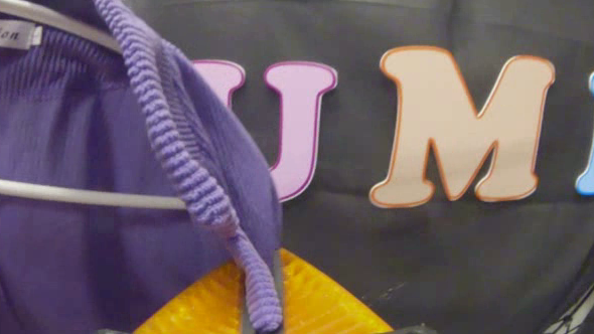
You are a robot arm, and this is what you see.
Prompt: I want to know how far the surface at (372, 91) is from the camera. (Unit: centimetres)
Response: 49.8 centimetres.

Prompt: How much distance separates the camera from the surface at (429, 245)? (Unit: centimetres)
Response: It's 55.4 centimetres away.

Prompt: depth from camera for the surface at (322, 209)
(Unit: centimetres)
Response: Maybe 56.1 centimetres.

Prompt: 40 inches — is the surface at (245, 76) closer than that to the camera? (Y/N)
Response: Y.

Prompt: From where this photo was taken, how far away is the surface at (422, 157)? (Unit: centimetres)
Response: 51.1 centimetres.

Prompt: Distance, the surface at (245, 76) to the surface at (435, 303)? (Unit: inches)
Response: roughly 25.0 inches

